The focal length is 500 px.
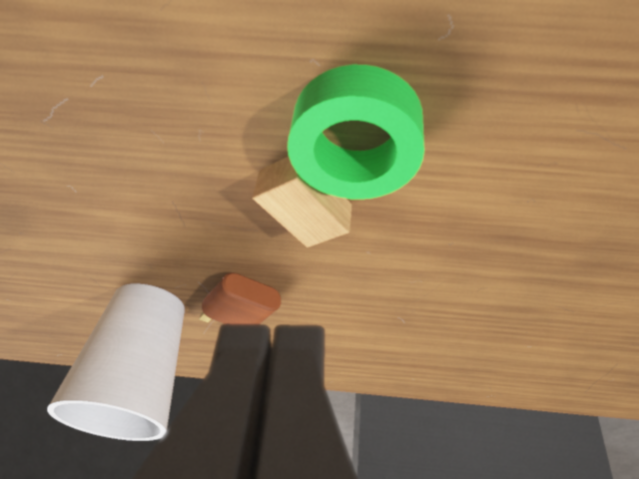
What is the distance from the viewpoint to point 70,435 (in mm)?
1238

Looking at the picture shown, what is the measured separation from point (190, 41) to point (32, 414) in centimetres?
138.0

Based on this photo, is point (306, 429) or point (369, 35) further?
point (369, 35)

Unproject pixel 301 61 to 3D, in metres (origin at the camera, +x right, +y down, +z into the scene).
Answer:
(-0.007, -0.066, 0.185)

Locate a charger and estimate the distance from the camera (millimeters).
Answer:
(240, 300), 295 millimeters

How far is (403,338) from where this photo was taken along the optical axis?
348mm

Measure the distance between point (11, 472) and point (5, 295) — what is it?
3.601 ft

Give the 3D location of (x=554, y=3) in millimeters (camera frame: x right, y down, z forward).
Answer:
(75, -75, 160)

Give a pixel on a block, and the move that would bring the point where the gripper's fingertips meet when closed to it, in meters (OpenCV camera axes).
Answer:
(301,205), offset (0.001, -0.036, 0.124)

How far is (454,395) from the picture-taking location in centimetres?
41.9

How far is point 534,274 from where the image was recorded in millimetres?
275

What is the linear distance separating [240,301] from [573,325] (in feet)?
0.68

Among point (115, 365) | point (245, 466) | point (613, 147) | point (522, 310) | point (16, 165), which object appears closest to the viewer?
point (245, 466)

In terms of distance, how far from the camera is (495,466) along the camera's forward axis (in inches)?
49.35

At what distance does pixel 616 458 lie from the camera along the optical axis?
2.40 metres

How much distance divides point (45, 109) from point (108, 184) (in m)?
0.05

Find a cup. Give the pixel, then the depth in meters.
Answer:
[125,367], 0.284 meters

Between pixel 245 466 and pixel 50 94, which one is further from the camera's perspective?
pixel 50 94

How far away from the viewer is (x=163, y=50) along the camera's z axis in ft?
0.61

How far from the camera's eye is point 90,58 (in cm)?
19.3
